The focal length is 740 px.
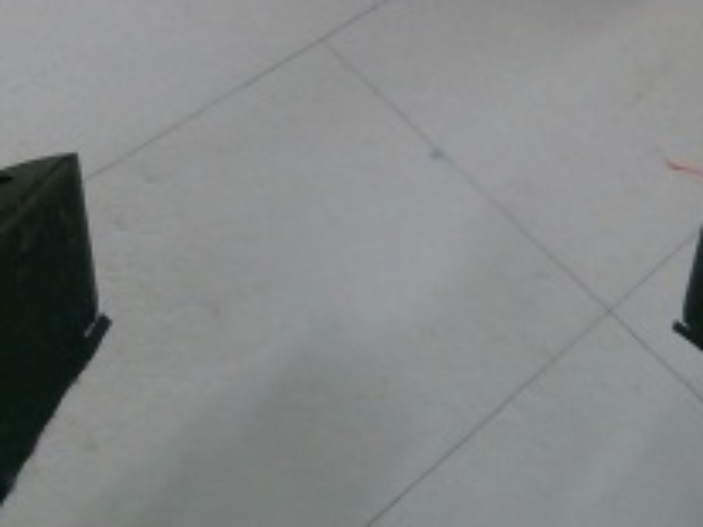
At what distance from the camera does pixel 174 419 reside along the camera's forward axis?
0.441 feet

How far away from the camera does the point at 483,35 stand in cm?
18.2

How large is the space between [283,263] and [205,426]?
0.119 feet

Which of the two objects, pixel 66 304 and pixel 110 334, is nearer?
pixel 66 304

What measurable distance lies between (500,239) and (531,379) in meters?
0.031

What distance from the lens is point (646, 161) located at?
0.166 meters

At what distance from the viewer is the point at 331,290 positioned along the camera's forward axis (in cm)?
14.8

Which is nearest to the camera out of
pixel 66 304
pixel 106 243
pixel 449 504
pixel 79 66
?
pixel 66 304

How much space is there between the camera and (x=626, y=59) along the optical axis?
0.180 m

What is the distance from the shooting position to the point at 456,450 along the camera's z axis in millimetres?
134

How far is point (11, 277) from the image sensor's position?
7.9 centimetres

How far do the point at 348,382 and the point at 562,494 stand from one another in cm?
4.3

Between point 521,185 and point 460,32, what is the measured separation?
4.6 centimetres

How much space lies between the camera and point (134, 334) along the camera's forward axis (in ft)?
0.465

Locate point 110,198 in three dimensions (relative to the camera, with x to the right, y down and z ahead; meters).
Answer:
(-0.051, -0.014, 0.156)

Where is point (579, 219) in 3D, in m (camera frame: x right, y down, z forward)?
(0.049, -0.009, 0.158)

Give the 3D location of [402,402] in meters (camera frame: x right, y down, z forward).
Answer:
(0.009, 0.026, 0.138)

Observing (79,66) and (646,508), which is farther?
(79,66)

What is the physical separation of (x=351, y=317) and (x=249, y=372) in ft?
0.074

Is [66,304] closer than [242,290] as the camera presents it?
Yes

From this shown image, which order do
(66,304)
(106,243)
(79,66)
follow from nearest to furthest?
(66,304) → (106,243) → (79,66)

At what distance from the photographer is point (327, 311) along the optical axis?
14.6cm

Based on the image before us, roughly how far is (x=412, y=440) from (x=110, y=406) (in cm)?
5.6
